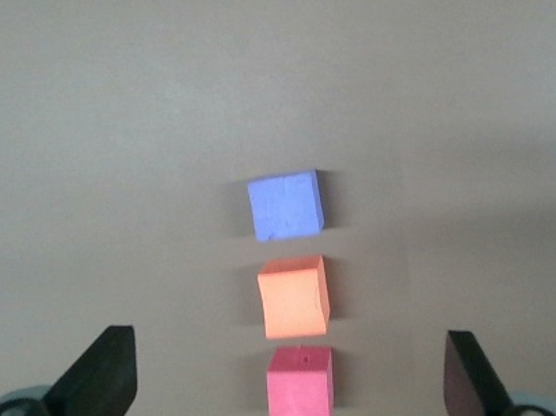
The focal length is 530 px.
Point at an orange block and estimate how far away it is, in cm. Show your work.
Pixel: (294, 292)
Edge pixels: (262, 301), (328, 293)
Span in the image = sqrt((328 - 262)**2 + (301 - 293)**2) = 66 px
Real span ~ 6.5 cm
Distance = focal length * real span / span in the image = 530 * 6.5 / 66 = 52.2 cm
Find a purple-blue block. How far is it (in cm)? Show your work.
Pixel: (285, 202)
Edge pixels: (253, 212), (320, 201)
Span in the image = sqrt((320 - 253)**2 + (212 - 201)**2) = 68 px
Real span ~ 6.4 cm
Distance = focal length * real span / span in the image = 530 * 6.4 / 68 = 49.9 cm
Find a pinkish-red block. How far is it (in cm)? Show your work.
Pixel: (300, 371)
Edge pixels: (267, 388), (332, 388)
Span in the image = 332 - 267 = 65 px
Real span ~ 6.4 cm
Distance = focal length * real span / span in the image = 530 * 6.4 / 65 = 52.2 cm
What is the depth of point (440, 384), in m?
0.557
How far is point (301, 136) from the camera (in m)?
0.552
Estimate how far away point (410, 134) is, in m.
0.543
